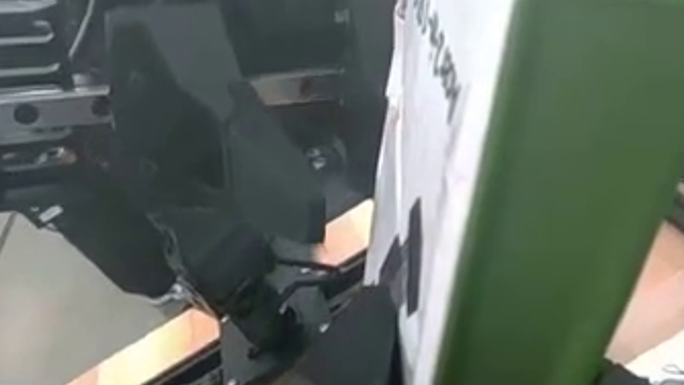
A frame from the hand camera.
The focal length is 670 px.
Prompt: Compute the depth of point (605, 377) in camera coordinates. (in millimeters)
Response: 73

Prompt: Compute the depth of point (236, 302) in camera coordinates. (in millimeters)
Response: 623

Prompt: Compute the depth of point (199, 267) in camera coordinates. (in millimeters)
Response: 580

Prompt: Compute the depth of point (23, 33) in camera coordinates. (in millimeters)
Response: 198

